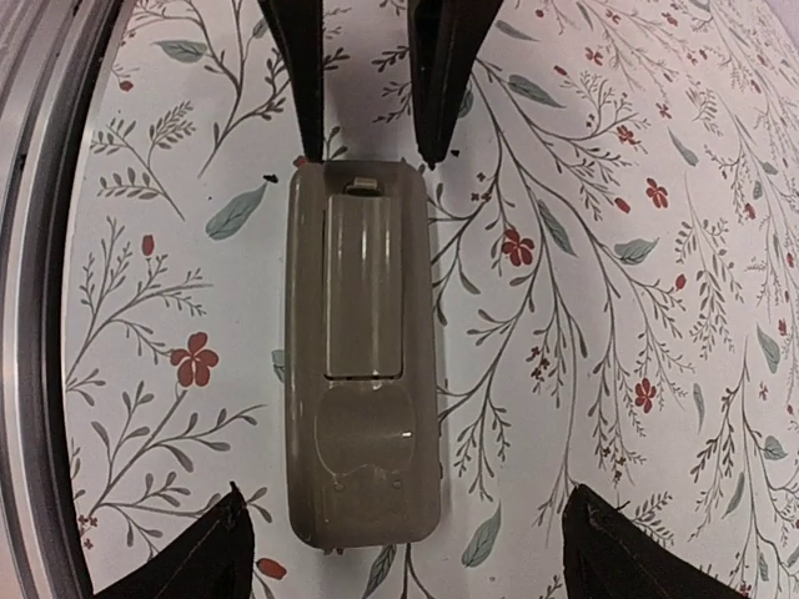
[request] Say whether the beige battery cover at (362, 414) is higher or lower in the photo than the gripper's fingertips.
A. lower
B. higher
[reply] B.
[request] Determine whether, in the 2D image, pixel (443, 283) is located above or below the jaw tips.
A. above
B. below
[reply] A.
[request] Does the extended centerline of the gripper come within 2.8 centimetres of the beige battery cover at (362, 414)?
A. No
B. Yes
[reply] B.
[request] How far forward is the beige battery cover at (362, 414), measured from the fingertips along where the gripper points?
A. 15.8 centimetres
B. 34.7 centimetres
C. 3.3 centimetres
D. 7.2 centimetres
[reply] C.
